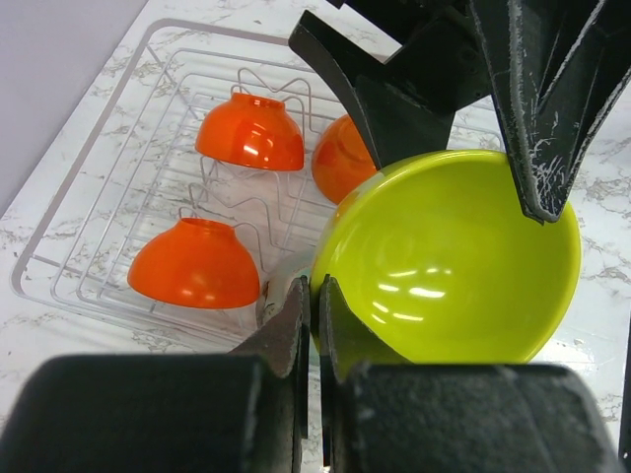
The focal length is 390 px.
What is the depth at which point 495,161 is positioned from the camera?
0.453 feet

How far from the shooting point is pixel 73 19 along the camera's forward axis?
473 millimetres

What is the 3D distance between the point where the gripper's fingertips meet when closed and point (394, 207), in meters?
0.055

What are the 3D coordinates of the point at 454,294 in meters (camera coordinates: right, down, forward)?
(0.066, 0.028, 0.192)

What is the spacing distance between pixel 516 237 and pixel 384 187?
79 millimetres

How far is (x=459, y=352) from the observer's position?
0.183 m

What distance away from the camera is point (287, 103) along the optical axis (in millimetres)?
496

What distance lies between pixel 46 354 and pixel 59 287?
7.2cm

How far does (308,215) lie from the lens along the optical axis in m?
0.442

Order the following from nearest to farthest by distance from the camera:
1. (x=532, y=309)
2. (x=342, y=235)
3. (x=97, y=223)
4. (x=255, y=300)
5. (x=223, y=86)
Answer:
(x=342, y=235), (x=532, y=309), (x=255, y=300), (x=97, y=223), (x=223, y=86)

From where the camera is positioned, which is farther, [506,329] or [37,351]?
[37,351]

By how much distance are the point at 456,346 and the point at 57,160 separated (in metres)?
0.520

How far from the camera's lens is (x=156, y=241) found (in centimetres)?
31.9

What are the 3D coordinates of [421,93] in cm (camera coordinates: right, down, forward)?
(5.5, -7.9, 21.0)

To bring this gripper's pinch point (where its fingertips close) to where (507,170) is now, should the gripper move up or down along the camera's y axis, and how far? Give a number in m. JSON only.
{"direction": "up", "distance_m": 0.044}

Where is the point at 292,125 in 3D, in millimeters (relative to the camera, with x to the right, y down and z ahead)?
(-28, -110, 376)

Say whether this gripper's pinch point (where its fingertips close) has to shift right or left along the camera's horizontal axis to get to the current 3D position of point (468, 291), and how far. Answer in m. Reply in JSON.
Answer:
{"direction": "right", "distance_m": 0.074}

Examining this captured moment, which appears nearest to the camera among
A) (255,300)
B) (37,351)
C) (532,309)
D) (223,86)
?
(532,309)

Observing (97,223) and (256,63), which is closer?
(97,223)

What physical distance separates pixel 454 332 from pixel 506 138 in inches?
3.95

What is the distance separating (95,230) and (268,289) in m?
0.244

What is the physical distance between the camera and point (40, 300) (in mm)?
419

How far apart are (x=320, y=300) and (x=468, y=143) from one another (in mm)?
417

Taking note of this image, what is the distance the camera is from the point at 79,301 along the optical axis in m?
0.420

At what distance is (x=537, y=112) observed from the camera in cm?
12.4

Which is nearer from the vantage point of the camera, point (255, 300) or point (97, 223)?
point (255, 300)

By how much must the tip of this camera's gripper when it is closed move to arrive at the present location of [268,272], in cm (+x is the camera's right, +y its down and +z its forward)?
(-5.6, 1.9, 27.2)
